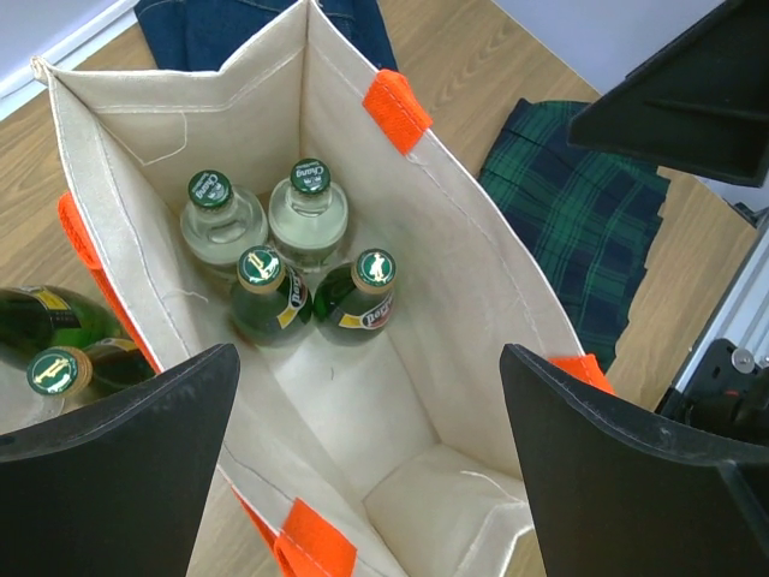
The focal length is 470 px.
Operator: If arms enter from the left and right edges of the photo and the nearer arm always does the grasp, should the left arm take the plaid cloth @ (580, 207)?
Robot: no
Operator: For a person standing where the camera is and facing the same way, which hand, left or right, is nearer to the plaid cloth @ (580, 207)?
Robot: right
